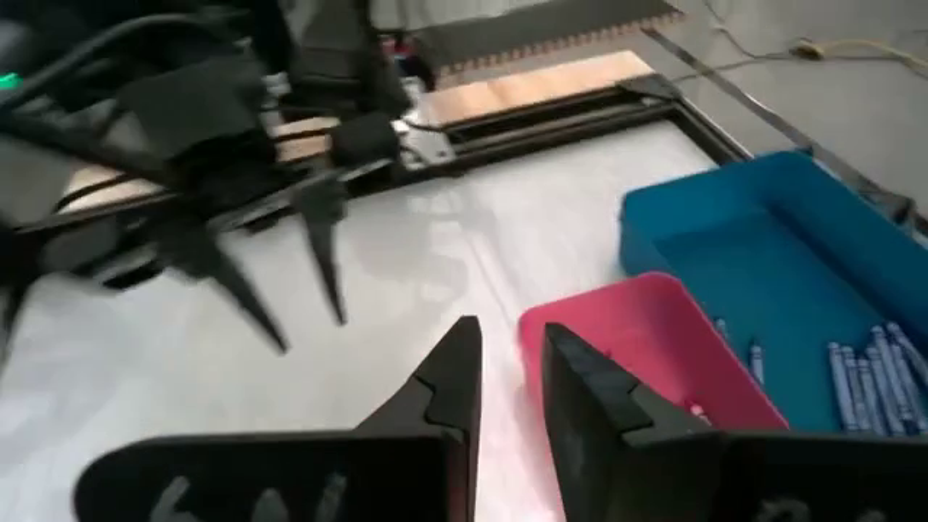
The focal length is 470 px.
right shift needed to reach the pink tray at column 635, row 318? True or false?

True

Give me the depth of the pink tray. Report lengths in inches.

About 15.9 inches

